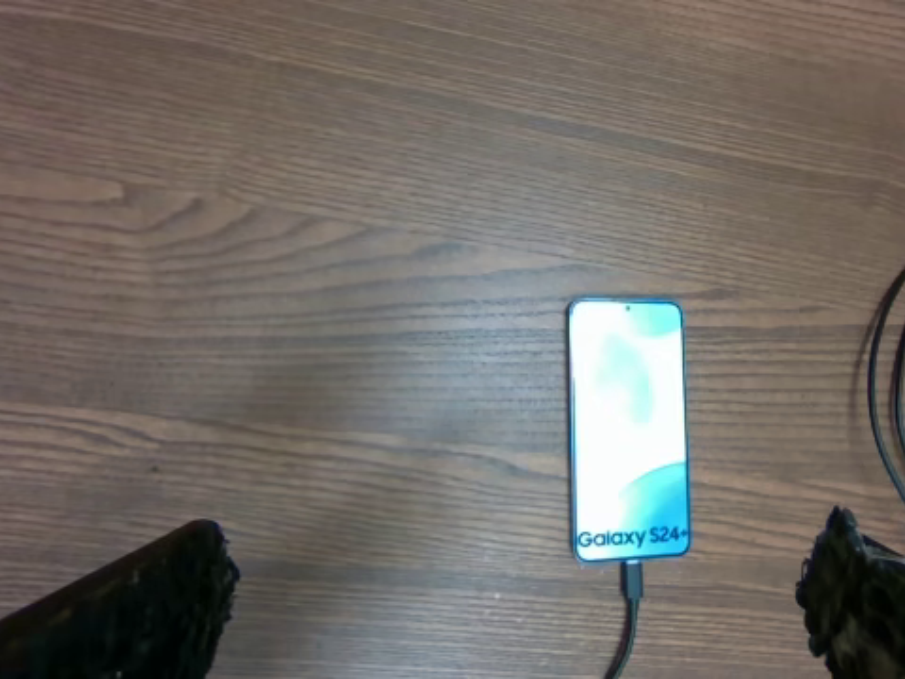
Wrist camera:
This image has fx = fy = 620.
The phone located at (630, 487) sits 29 cm from the gripper's fingertips.
